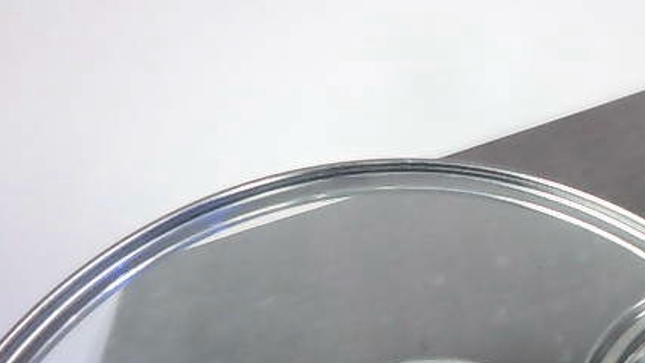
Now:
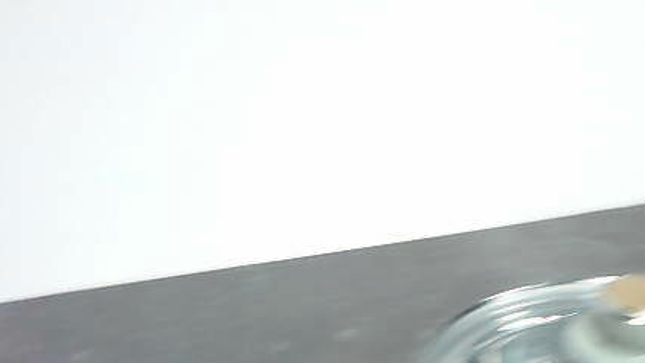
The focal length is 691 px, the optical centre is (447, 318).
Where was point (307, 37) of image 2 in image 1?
out of view
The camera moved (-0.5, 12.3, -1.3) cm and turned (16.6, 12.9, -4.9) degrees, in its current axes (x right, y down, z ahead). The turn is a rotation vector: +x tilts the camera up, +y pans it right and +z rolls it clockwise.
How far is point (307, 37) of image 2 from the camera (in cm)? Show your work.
Same point in image 1: out of view, so can't triangulate
Estimated depth ≈ 71.4 cm
